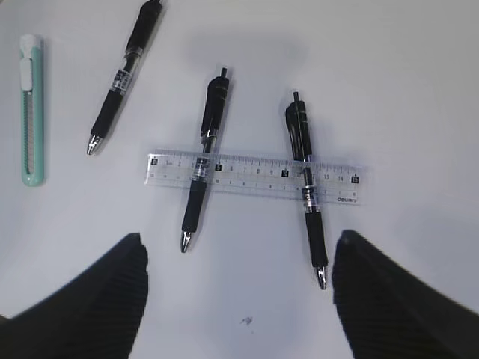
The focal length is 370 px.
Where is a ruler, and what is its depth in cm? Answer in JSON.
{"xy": [255, 177], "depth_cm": 27.2}
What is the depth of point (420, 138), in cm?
27.5
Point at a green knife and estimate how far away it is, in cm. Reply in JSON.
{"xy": [32, 108], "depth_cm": 30.2}
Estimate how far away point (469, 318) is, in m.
0.071
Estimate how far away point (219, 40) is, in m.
0.306
